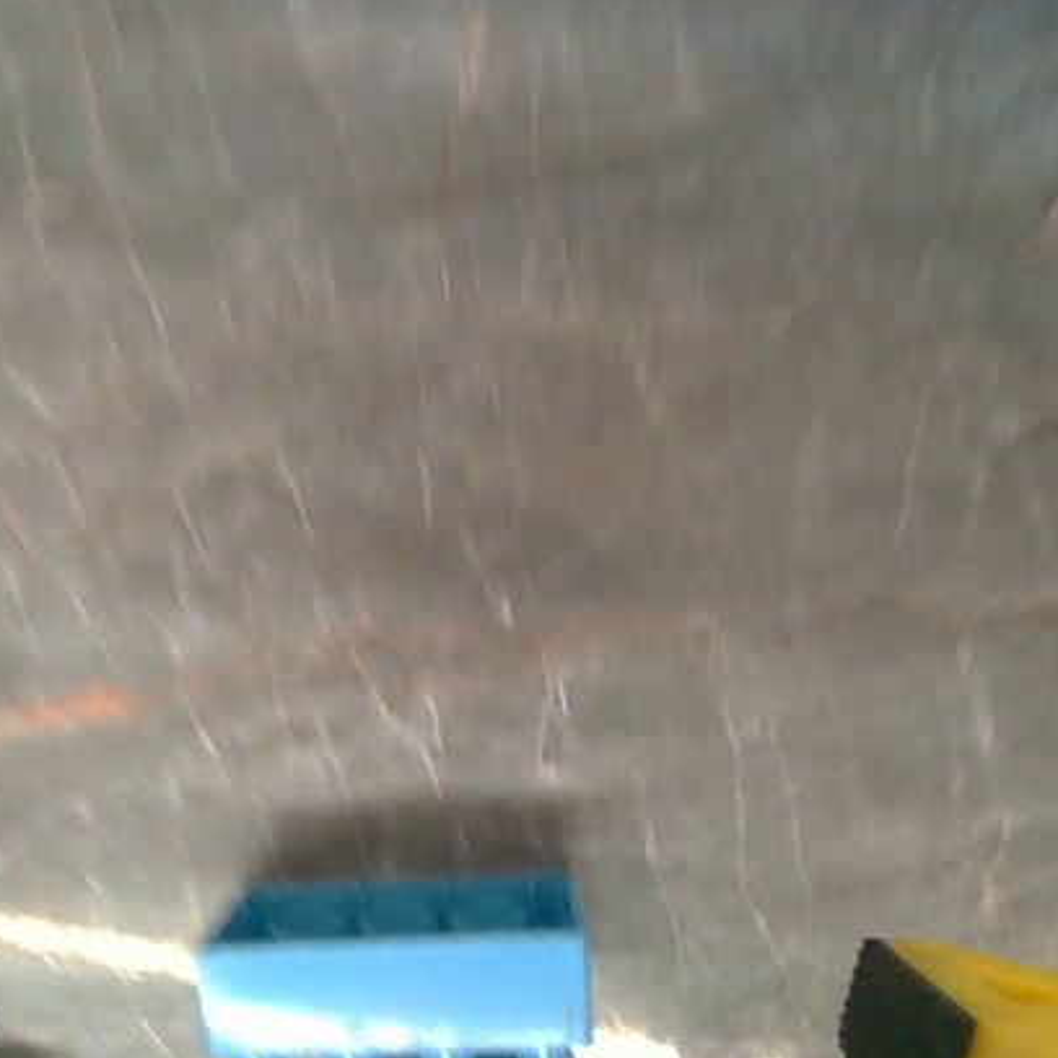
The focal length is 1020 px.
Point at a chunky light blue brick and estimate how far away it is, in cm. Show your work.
Location: (444, 973)
Endpoints: (200, 987), (586, 972)
Apparent size = √((586 − 200)² + (987 − 972)²) = 386 px
Physical size ≈ 6.3 cm
Depth = focal length × physical size / apparent size = 1020 × 6.3 / 386 = 16.6 cm
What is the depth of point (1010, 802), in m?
0.18
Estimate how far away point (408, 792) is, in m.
0.19
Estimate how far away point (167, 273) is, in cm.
19.3
